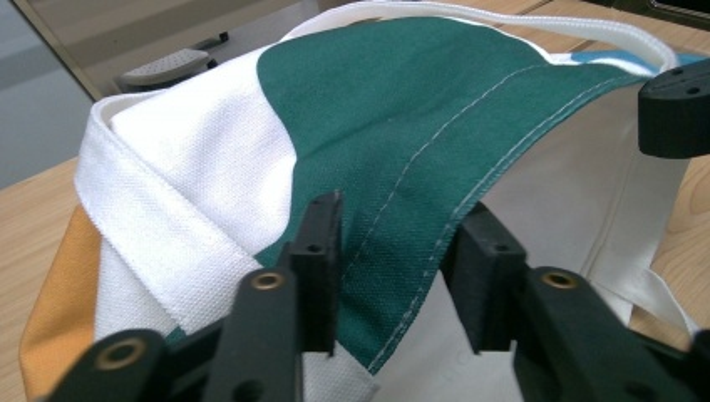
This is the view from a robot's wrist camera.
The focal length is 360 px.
Input: From the surface at x=268, y=72, how far is the surface at x=329, y=89, in m? Number only.
Output: 0.026
Input: Who's farther from the camera here, the surface at x=25, y=242 or the surface at x=556, y=248?
Output: surface at x=25, y=242
Input: From the camera, how far is the surface at x=329, y=89, in m? Number only.
Output: 0.146
